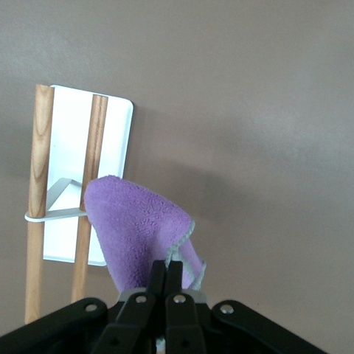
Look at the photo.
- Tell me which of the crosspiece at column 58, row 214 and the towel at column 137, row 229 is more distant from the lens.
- The crosspiece, I'd say.
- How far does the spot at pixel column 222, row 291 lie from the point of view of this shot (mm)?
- 462mm.
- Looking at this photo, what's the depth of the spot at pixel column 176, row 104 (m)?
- 0.378m, roughly.
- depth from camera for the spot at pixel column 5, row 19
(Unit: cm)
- Estimated at 33.5cm.
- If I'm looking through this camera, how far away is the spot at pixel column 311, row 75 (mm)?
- Roughly 385mm.
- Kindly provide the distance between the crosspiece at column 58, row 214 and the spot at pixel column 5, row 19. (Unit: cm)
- It's about 24.1cm.
